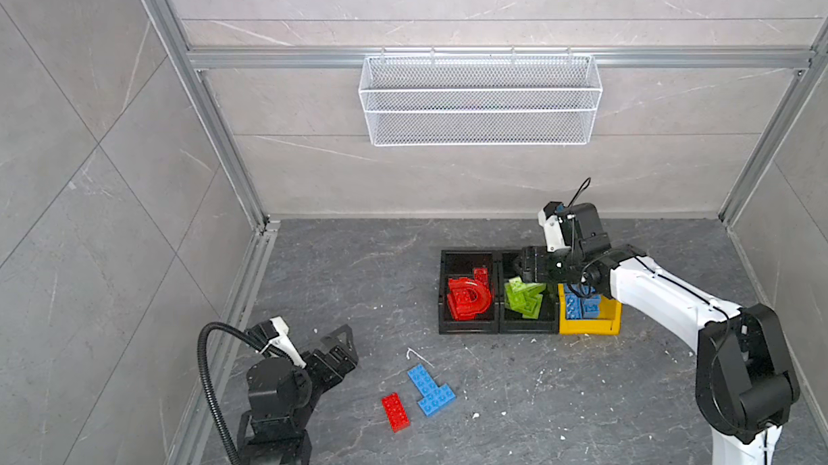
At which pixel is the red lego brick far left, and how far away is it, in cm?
(396, 414), 89.4 cm
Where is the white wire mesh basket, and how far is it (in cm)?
(536, 104), 90.3 cm
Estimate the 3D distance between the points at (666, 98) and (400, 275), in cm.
68.6
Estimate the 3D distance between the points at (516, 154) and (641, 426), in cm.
63.2
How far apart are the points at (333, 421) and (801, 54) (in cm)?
112.2
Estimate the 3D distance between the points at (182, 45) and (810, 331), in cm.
132.7
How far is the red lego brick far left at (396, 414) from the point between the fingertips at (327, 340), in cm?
18.6
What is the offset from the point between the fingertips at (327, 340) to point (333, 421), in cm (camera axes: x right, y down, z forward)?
-0.6, 15.8, 5.8
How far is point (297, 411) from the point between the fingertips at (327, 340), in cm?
17.9
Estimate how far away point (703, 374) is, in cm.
55.3
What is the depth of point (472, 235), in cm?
119.4
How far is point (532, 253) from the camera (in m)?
0.877
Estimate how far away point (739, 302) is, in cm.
107.8
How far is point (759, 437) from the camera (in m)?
0.556
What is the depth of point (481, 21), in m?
0.894
